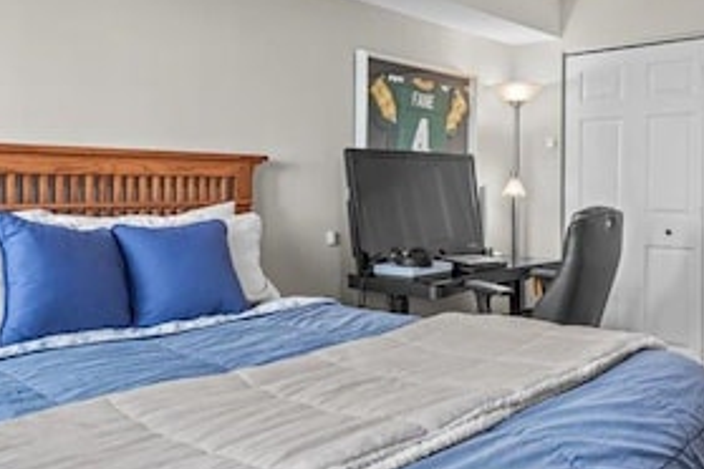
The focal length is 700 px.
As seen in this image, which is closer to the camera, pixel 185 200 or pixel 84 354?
pixel 84 354

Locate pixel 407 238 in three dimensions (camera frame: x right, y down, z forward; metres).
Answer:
(0.34, 0.02, 3.89)

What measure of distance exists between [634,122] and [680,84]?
0.36 meters

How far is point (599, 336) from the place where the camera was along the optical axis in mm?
1925

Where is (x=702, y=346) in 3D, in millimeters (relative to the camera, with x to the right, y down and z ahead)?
(2077, 664, 3854)

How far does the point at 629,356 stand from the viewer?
1.82 m

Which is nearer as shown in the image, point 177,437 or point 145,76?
point 177,437

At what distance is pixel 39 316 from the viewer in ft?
7.28

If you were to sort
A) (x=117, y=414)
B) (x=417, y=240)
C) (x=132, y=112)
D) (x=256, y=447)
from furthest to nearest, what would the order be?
(x=417, y=240) > (x=132, y=112) > (x=117, y=414) > (x=256, y=447)

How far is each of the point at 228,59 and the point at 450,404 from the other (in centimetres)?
242

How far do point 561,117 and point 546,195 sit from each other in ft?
1.80

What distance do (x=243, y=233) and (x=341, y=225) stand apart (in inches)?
38.6

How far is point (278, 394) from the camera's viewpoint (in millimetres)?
1545

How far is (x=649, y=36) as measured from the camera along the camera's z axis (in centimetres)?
397

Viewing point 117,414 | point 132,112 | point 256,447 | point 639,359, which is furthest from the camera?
point 132,112

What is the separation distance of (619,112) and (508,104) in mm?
877

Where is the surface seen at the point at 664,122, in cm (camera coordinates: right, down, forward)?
(191, -68, 395)

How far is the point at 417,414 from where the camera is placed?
4.48 ft

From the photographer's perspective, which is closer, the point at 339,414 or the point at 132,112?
the point at 339,414

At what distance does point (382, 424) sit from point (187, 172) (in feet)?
7.05

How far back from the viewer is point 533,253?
4.77 meters

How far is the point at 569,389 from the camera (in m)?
1.59

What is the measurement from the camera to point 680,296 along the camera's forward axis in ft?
13.0
